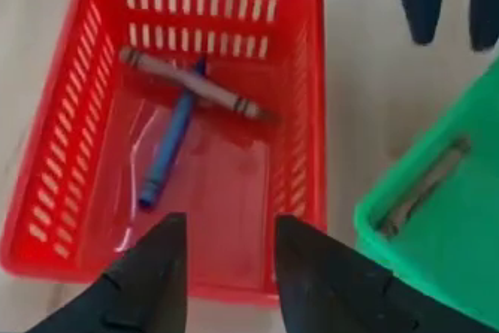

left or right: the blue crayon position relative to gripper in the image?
left
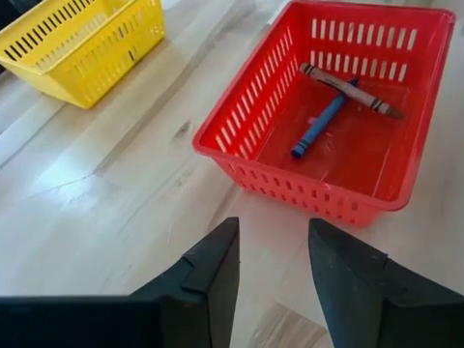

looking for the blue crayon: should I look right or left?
right
